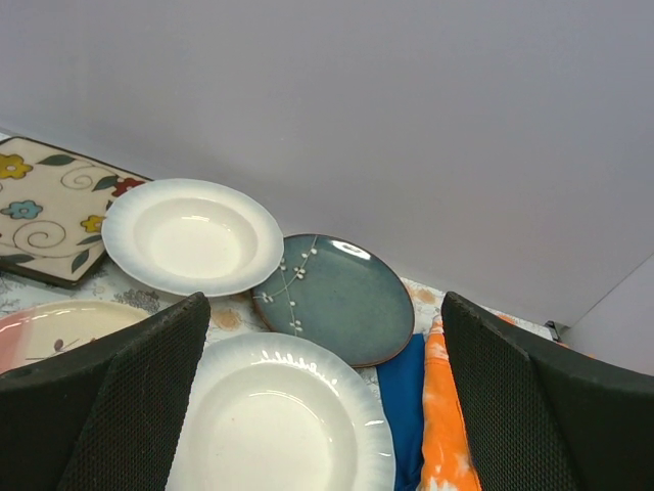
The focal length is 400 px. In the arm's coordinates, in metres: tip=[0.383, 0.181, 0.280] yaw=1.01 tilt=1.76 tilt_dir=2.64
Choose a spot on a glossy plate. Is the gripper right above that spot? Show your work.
Glossy plate: pixel (185, 235)
Going straight down, the gripper lands: below the image
Gap right in the image ≈ -0.117 m
Gap up in the image ≈ 0.302 m
Image right, in the arm's axes = (cos(yaw), sin(yaw)) = (cos(1.01), sin(1.01)) = (0.532, 0.847)
Image up, in the arm's axes = (-sin(yaw), cos(yaw)) = (-0.847, 0.532)
Move = gap right * image right + gap up * image up = -0.117 * (0.532, 0.847) + 0.302 * (-0.847, 0.532) = (-0.318, 0.062) m
Goal = tip + move = (0.383, 0.181) + (-0.318, 0.062) = (0.065, 0.243) m
Distance to move = sqrt((-0.318)^2 + 0.062^2) = 0.324 m
Lined up (within 0.02 m)? 0.324 >= 0.02, so no
